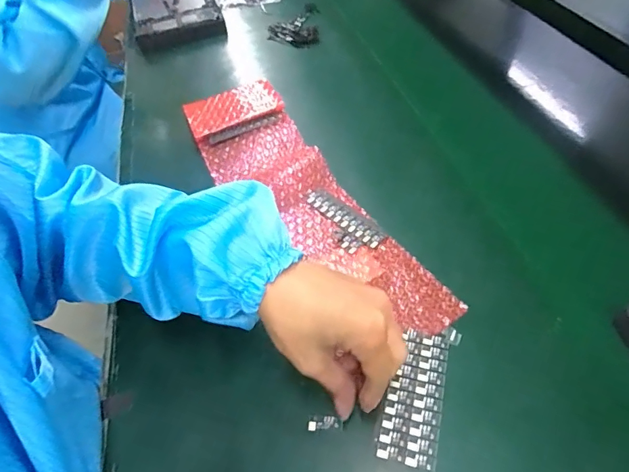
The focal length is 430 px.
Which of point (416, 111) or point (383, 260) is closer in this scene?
point (383, 260)

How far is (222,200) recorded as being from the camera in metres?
0.297

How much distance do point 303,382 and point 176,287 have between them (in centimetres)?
12.5

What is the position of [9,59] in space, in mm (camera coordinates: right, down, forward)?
(-411, -238, 574)

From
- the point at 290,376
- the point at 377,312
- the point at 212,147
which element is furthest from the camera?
the point at 212,147

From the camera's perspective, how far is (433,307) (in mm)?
362

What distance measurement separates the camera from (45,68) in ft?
1.945

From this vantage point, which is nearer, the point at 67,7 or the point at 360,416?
the point at 360,416

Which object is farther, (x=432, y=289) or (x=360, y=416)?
(x=432, y=289)

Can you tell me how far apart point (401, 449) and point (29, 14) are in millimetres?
692

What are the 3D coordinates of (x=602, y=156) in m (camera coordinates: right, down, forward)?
(0.349, -0.096, 0.517)

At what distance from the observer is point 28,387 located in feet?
0.761

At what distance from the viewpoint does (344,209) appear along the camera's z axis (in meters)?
0.443

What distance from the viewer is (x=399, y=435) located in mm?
306

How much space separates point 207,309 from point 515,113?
0.484 m

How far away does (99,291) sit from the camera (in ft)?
1.141

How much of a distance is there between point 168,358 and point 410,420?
0.209 m

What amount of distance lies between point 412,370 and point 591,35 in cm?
60.8

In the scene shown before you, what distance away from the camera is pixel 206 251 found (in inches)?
10.36

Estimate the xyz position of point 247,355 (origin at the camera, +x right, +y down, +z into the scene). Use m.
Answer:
(-0.057, 0.101, 0.361)

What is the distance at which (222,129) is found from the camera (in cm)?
53.1

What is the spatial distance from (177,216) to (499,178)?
0.436 m

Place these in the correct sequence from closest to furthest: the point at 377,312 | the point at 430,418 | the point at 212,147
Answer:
1. the point at 377,312
2. the point at 430,418
3. the point at 212,147
